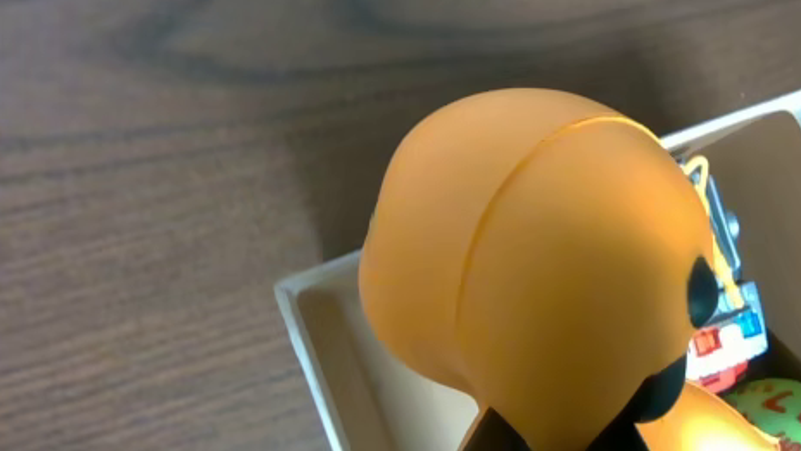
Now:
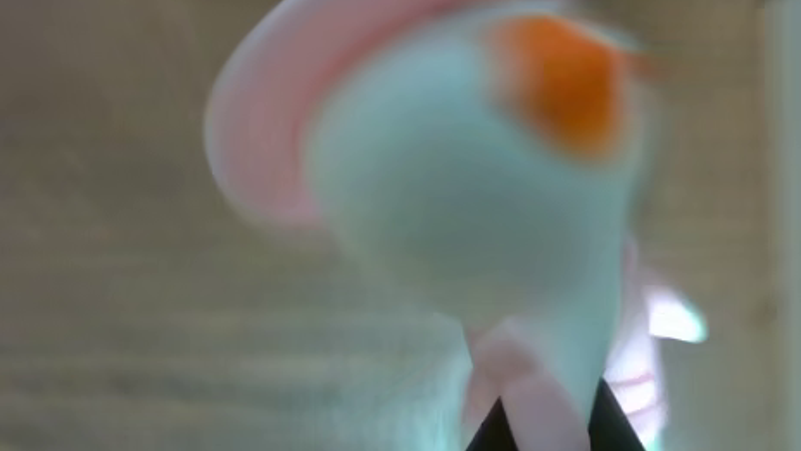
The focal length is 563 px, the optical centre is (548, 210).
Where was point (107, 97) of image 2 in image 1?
out of view
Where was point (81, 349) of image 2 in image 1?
out of view
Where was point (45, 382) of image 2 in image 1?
out of view
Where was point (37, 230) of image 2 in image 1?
out of view
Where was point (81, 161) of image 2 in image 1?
out of view
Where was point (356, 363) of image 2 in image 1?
out of view
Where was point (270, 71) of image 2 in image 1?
out of view
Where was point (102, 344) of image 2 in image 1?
out of view
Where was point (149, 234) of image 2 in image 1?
out of view
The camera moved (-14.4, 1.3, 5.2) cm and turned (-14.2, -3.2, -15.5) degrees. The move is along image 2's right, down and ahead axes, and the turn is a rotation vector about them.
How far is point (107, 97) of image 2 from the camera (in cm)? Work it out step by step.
Match in image 1: out of view, so can't triangulate
Estimated depth ≈ 16.8 cm
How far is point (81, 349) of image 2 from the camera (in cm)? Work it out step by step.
Match in image 1: out of view, so can't triangulate
Estimated depth ≈ 17.7 cm
